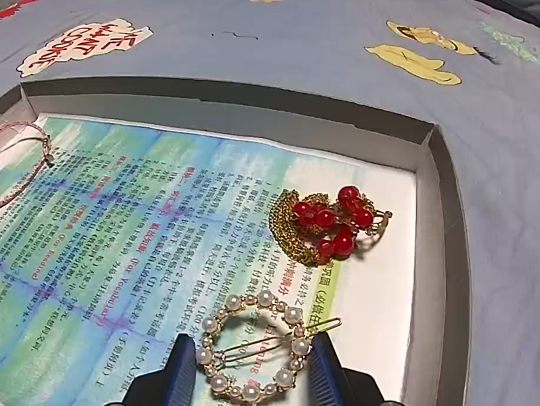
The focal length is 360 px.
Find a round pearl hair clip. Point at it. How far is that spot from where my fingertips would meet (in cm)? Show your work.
Where the fingertips would meet: pixel (253, 356), depth ≈ 12.9 cm
Round pearl hair clip: pixel (223, 385), depth ≈ 11.4 cm
Forward = object depth − fingertip depth = 11.4 − 12.9 = -1.5 cm
Right of the fingertips ≈ -1.0 cm
Down from the fingertips ≈ 0.6 cm
Straight-line distance = √(forward² + right² + down²) = √((-1.5)² + (-1.0)² + 0.6²) = 1.9 cm
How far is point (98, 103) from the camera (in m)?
0.216
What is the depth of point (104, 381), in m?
0.119
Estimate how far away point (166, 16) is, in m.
0.382
